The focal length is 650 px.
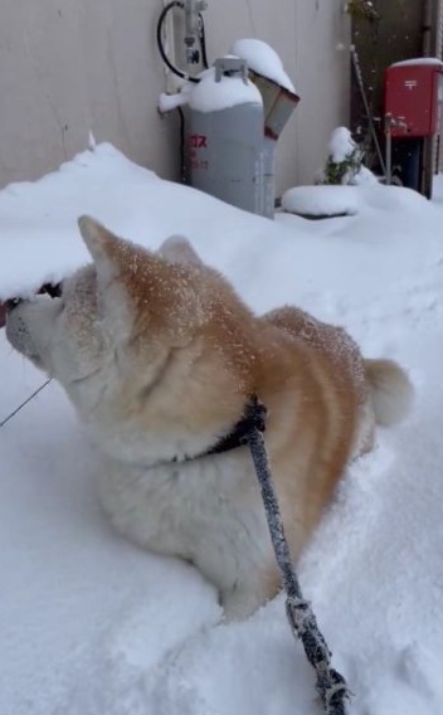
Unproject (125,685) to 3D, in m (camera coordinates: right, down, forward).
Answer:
(-0.20, 0.68, 1.35)

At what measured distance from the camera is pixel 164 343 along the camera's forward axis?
4.91 feet

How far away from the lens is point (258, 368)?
167cm

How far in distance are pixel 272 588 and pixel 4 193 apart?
2.70 m

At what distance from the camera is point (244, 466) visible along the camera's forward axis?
1.63m

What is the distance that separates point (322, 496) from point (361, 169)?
5.90 metres

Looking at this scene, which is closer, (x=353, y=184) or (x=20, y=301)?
(x=20, y=301)

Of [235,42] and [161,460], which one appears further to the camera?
[235,42]

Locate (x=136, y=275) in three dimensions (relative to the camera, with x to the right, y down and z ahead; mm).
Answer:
(-191, -185, 1474)

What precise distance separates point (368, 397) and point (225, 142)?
10.3ft

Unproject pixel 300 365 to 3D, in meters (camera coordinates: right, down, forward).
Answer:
(0.22, 0.02, 1.87)

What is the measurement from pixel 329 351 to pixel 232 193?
123 inches

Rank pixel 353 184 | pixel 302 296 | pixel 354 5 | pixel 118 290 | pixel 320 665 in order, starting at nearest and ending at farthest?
1. pixel 320 665
2. pixel 118 290
3. pixel 302 296
4. pixel 353 184
5. pixel 354 5

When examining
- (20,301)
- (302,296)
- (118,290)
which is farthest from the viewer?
(302,296)

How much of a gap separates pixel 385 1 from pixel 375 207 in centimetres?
477

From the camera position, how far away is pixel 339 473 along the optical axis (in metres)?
2.01

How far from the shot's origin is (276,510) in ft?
4.79

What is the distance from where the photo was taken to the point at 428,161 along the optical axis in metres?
8.01

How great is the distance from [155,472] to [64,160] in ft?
9.83

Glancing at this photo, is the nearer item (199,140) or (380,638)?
(380,638)

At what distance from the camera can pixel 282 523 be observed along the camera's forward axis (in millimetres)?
1586

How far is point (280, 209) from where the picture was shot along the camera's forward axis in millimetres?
6388

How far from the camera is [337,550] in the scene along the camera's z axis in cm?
176
